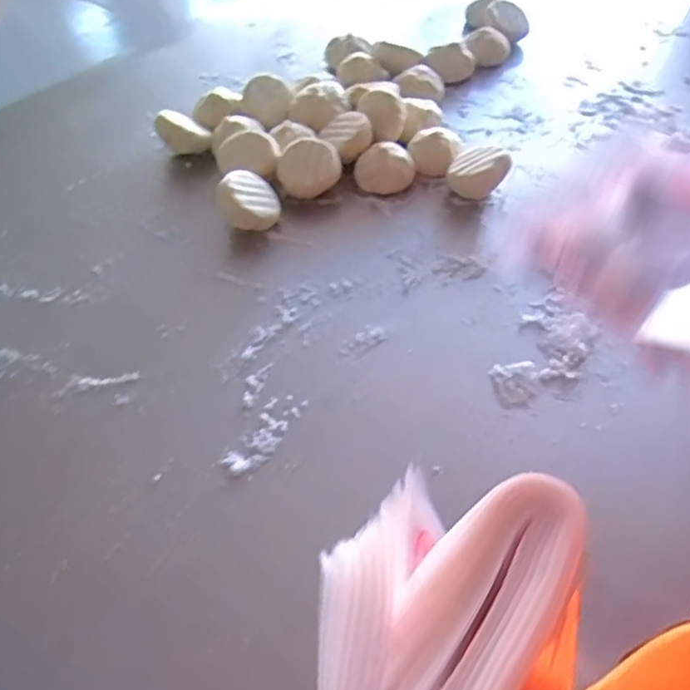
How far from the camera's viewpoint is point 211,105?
901 millimetres

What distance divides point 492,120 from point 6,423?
2.388 ft

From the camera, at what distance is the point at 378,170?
0.820 m

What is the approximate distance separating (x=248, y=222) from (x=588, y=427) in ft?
1.409

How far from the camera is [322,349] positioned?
66.6cm

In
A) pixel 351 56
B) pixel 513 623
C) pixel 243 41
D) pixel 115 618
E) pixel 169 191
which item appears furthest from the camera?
pixel 243 41

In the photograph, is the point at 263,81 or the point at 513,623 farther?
the point at 263,81

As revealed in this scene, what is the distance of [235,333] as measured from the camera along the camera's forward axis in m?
0.678

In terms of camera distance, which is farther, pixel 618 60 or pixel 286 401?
pixel 618 60

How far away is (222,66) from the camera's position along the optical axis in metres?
1.040

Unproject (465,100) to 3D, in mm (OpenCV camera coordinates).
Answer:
(179, -364, 967)

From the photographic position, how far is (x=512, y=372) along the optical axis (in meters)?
0.639

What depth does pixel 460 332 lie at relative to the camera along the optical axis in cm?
67.2

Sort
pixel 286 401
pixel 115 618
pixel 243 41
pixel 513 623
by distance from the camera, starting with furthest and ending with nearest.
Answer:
pixel 243 41 > pixel 286 401 > pixel 115 618 > pixel 513 623

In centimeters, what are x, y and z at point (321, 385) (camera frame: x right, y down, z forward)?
(-2.3, 3.9, 63.4)

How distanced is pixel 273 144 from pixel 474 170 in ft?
0.835

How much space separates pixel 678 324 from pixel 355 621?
0.173 metres

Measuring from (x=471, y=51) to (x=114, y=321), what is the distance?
0.711 m

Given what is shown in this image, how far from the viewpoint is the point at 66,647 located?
1.654ft

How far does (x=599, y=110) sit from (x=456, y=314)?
18.67 inches

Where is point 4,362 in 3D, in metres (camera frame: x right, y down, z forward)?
(-0.350, 0.017, 0.664)

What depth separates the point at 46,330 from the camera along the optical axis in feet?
2.273

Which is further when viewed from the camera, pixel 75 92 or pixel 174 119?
pixel 75 92
